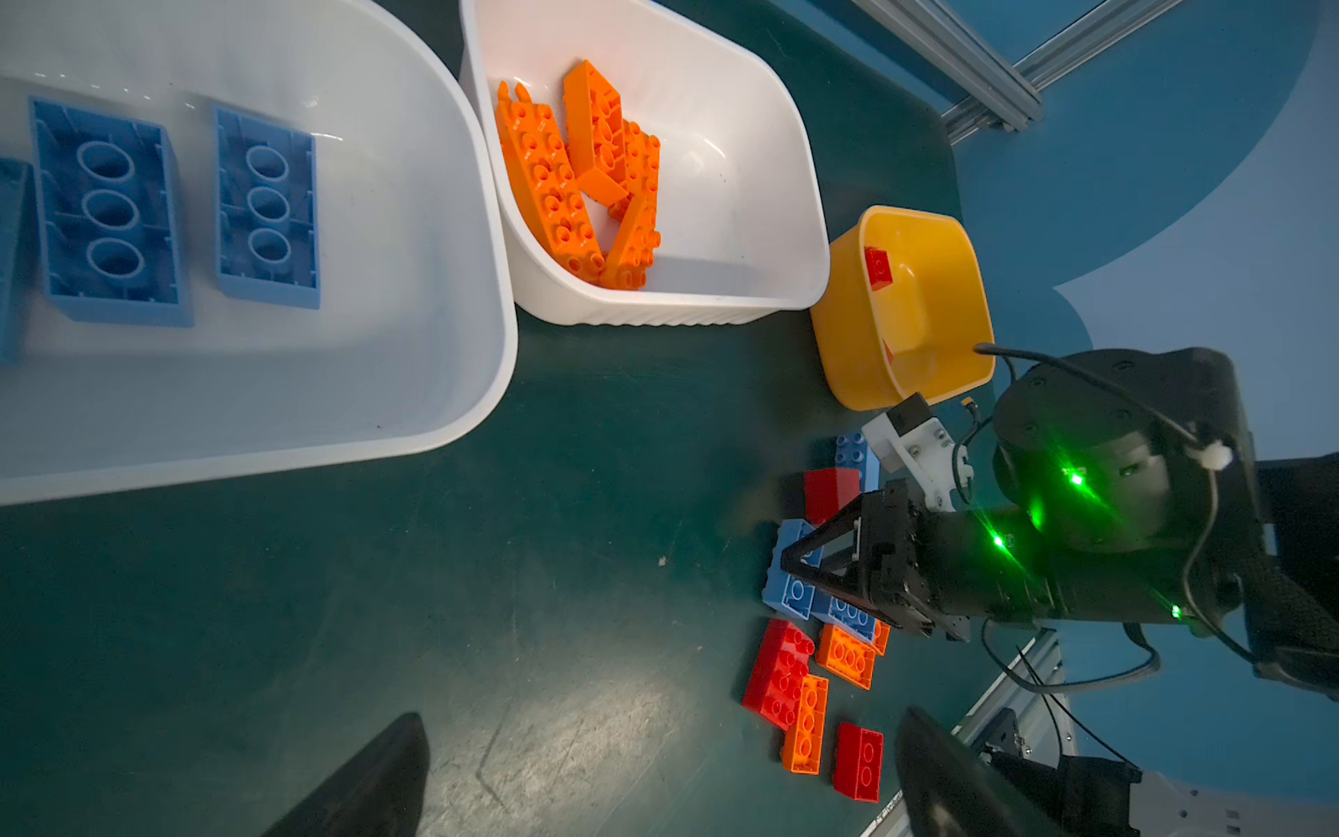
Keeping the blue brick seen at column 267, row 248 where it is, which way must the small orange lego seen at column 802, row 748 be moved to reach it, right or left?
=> left
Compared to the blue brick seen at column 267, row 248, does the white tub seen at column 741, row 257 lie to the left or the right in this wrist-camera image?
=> right
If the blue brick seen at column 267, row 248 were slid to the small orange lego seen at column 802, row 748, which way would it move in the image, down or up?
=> down
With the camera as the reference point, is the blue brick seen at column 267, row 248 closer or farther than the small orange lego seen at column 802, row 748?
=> closer
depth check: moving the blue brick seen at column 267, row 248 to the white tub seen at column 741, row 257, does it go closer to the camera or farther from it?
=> farther
